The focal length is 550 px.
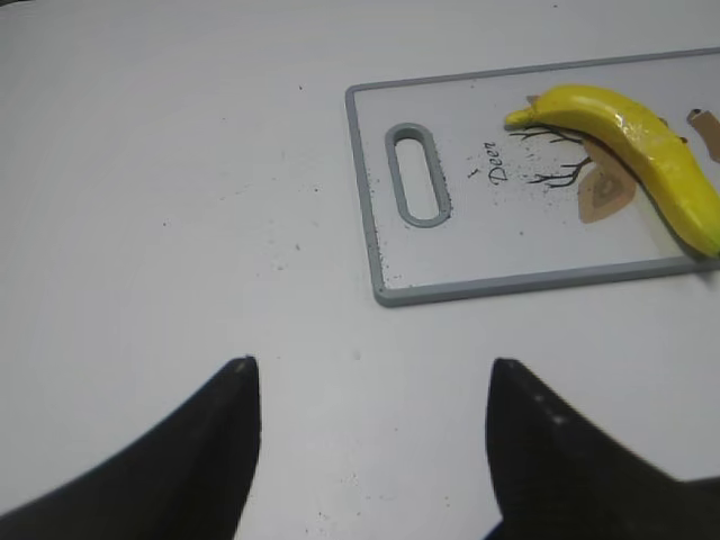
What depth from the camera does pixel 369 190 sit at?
1.404 ft

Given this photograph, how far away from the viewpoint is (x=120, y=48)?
0.544m

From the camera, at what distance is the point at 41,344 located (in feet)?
1.202

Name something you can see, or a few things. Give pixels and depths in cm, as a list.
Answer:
- board (383, 225): 40.7 cm

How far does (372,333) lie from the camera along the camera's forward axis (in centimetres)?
36.4

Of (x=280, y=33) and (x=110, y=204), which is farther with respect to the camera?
(x=280, y=33)

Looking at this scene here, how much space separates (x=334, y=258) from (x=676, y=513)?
1.109ft

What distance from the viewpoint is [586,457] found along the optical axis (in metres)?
0.080

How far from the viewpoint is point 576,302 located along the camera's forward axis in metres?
0.372

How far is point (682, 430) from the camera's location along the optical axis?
323 millimetres

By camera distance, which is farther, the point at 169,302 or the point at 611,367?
the point at 169,302

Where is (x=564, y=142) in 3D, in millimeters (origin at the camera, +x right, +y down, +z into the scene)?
(161, -90, 447)

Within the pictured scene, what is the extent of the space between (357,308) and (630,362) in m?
0.176

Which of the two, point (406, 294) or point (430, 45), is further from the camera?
point (430, 45)

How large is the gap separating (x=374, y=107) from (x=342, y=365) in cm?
23.7

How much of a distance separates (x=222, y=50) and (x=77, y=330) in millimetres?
304

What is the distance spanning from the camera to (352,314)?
37.2 cm

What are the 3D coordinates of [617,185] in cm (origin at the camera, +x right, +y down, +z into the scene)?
(19.1, -5.2, 42.0)
